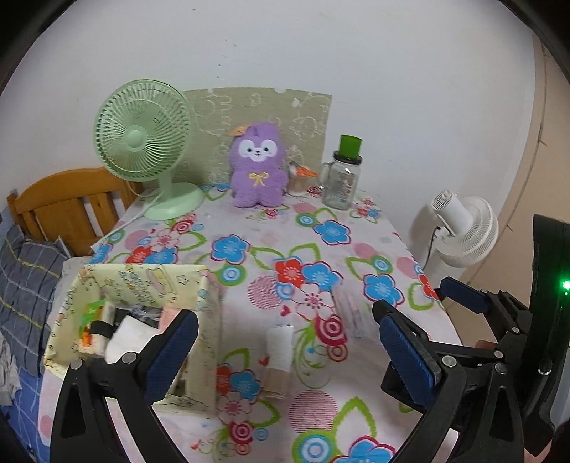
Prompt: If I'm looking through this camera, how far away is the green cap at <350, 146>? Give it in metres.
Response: 0.452 metres

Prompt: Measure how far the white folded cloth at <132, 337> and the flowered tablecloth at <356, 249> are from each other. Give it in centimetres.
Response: 41.2 centimetres

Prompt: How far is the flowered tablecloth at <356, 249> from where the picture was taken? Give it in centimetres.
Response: 43.3 centimetres

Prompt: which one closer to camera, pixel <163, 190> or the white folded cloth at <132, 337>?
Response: the white folded cloth at <132, 337>

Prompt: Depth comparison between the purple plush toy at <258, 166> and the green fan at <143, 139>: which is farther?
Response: the purple plush toy

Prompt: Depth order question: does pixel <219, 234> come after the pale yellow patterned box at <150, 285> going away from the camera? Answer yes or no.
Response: yes

